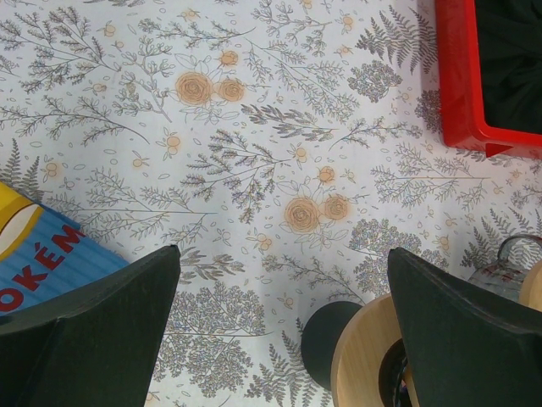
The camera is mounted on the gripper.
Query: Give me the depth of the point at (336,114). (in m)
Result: 0.432 meters.
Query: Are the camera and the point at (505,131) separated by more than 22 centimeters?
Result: Yes.
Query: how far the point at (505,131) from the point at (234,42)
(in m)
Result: 0.316 meters.
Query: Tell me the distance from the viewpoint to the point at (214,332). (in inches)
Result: 14.1 inches.
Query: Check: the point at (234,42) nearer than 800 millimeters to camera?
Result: Yes.
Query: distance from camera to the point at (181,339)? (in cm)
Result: 35.1 centimeters.
